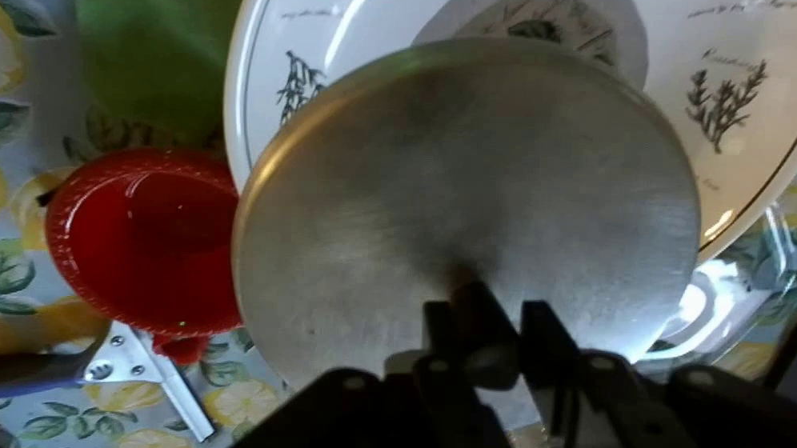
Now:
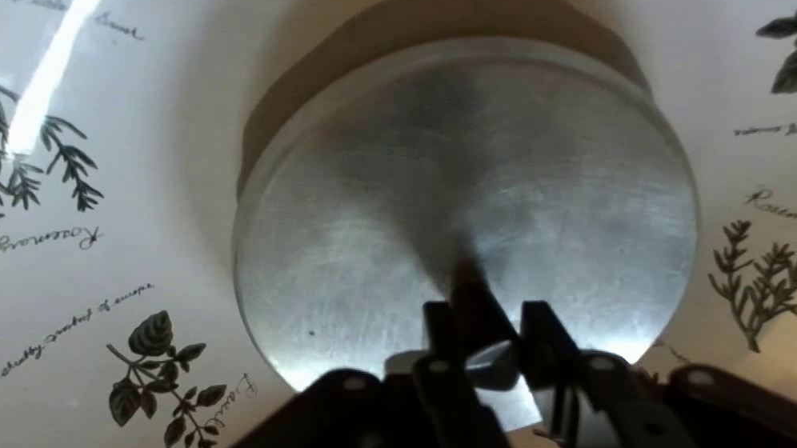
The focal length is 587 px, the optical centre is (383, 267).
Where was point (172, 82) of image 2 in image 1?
[364, 39]
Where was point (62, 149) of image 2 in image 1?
[313, 84]
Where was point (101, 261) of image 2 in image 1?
hidden
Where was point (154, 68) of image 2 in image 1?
[355, 33]
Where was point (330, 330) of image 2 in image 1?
moved
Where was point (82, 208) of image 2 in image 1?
hidden
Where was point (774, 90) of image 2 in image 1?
out of view
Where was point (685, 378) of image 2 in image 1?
on the gripper
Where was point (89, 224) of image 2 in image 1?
hidden
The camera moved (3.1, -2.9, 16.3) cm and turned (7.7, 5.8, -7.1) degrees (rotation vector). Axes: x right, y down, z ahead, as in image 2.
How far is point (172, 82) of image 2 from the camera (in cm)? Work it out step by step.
Same point in image 1: (364, 39)
Lens distortion: small
With the camera's turn undone = (364, 39) rotated by (-7.7, -5.8, 7.1) degrees = (329, 120)
Shift in x = 329 − 172 = 157 px
Pixels from centre = 329 − 383 = -54 px
Depth = (focal length × move right − pixels from centre × move ahead) / shift = (587 × 3.1 − (-54) × 16.3) / 157 = (1819.7 − (-880.2)) / 157 = 2699.9 / 157 = 17.2 cm
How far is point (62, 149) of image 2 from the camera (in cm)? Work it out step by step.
Same point in image 1: (313, 84)
Lens distortion: small
With the camera's turn undone = (313, 84) rotated by (-7.7, -5.8, 7.1) degrees = (273, 155)
Shift in x = 273 − 62 = 211 px
Pixels from centre = 273 − 383 = -110 px
Depth = (focal length × move right − pixels from centre × move ahead) / shift = (587 × 3.1 − (-110) × 16.3) / 211 = (1819.7 − (-1793)) / 211 = 3612.7 / 211 = 17.1 cm
